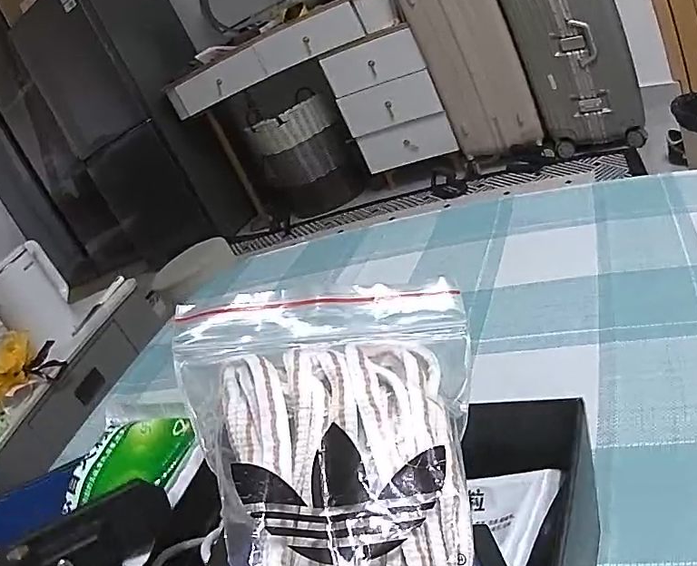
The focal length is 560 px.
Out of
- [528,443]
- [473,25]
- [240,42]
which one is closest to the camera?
[528,443]

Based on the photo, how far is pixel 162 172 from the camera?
2.27 metres

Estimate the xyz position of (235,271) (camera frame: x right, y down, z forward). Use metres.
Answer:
(-0.127, -0.015, 0.624)

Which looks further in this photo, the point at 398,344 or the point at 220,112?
the point at 220,112

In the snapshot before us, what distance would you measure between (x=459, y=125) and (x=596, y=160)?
47.1 centimetres

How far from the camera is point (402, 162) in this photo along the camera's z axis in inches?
78.49

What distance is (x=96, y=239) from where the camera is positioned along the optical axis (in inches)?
105.47

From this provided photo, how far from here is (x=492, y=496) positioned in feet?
0.55

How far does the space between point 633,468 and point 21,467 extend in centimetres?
93.5

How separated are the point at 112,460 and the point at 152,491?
0.112 ft

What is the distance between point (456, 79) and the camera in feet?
5.72

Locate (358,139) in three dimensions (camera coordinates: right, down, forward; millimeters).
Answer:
(33, -527, 1988)

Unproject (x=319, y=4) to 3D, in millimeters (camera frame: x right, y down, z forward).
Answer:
(-105, -1012, 1820)

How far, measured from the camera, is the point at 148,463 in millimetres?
165

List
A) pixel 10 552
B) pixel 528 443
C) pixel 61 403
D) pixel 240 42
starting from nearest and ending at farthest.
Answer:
pixel 10 552
pixel 528 443
pixel 61 403
pixel 240 42

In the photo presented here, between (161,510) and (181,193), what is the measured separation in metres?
2.30

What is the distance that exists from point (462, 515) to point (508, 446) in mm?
80

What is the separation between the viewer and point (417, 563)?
94 millimetres

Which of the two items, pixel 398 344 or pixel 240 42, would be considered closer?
pixel 398 344

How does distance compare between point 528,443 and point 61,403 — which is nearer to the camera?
point 528,443

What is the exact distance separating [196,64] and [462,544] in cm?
227.0

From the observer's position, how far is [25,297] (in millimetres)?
1001

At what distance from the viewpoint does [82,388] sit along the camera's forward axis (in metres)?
0.97
